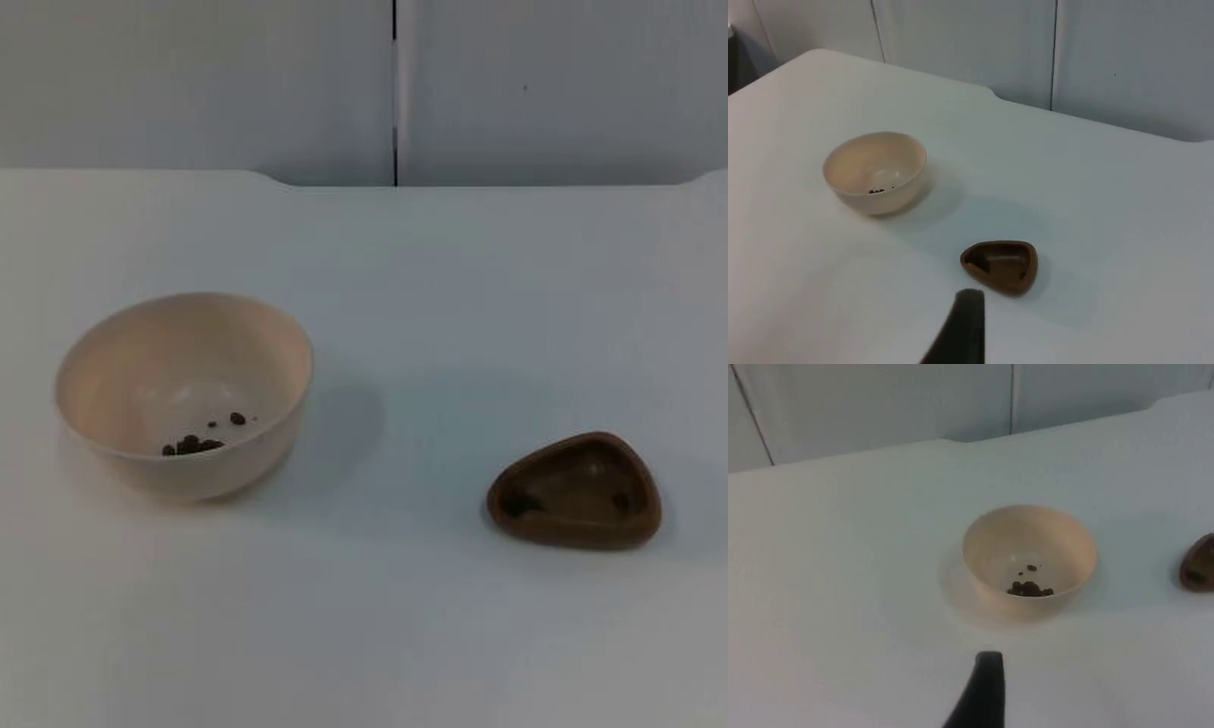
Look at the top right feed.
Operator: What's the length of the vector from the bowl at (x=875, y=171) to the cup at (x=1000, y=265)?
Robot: It comes to 26.4 cm.
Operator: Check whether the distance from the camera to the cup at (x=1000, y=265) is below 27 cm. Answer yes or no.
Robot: no
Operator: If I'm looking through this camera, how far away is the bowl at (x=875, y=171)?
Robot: Maybe 72.0 cm.
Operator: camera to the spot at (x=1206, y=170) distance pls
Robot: About 69.4 cm.
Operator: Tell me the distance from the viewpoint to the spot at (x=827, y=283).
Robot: About 58.2 cm.
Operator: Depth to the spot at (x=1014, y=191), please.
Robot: Close to 68.7 cm.
